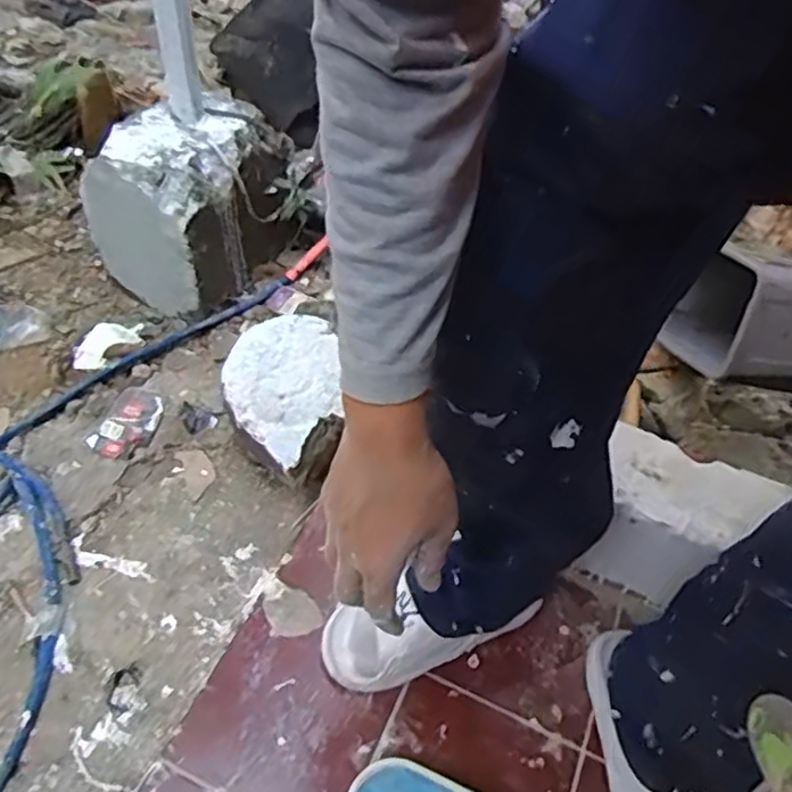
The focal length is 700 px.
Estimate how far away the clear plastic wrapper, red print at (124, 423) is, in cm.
101.8
